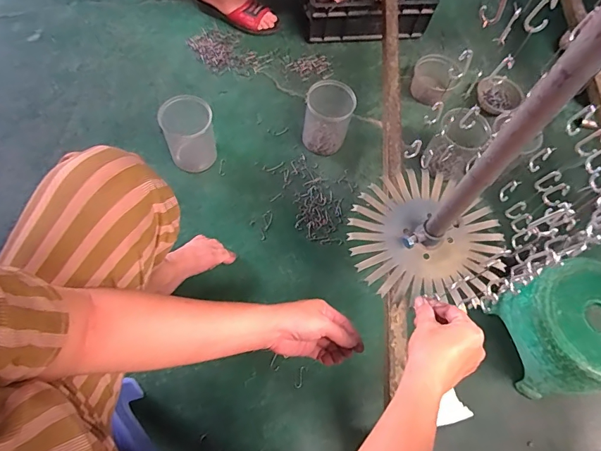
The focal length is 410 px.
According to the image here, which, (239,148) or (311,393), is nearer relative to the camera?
(311,393)

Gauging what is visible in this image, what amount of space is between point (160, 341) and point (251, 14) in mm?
947

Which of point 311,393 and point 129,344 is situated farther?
point 311,393

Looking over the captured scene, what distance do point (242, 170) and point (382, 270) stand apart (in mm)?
487

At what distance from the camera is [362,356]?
767mm

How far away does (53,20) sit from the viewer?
1048 mm

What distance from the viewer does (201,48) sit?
105.3cm

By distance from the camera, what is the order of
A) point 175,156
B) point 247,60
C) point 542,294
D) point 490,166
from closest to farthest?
point 490,166
point 542,294
point 175,156
point 247,60

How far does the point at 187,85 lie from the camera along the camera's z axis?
100.4cm

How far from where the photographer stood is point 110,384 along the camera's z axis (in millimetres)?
495

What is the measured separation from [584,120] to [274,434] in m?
0.645

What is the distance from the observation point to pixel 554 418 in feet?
2.466

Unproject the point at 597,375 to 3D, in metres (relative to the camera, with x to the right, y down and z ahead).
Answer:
(0.459, 0.231, 0.631)

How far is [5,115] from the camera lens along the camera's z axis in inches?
35.52

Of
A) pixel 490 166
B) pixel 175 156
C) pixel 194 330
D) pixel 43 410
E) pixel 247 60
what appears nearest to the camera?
pixel 43 410

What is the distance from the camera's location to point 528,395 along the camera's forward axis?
76.5 cm

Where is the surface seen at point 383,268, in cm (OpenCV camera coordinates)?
(11.0, 5.6, 54.1)

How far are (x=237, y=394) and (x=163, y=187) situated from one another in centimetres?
41.1

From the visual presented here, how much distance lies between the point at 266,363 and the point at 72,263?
0.432m

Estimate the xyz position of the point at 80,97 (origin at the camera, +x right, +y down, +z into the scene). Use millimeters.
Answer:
(-510, -296, 947)

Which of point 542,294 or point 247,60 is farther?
point 247,60

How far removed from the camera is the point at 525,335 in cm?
70.0

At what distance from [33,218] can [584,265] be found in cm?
81.5
